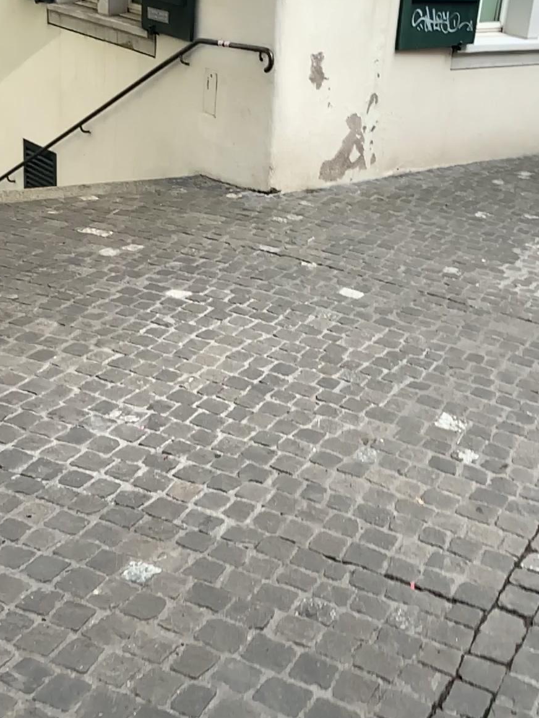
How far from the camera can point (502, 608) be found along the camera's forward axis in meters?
2.51

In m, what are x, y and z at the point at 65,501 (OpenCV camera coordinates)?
(-0.57, 0.40, 2.80)

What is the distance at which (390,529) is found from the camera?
2816 millimetres

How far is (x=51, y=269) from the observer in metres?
4.58

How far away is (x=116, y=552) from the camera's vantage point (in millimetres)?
2590

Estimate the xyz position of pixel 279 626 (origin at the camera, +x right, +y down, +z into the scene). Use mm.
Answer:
(24, 637, 2367)

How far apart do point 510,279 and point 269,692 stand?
321cm

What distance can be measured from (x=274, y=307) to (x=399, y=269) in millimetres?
881

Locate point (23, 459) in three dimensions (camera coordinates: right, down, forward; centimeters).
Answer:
(-74, 30, 300)

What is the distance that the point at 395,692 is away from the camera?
2190 mm

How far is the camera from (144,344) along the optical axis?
385 cm

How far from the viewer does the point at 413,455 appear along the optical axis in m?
3.24

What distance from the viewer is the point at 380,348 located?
13.1ft

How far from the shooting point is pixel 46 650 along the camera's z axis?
221cm
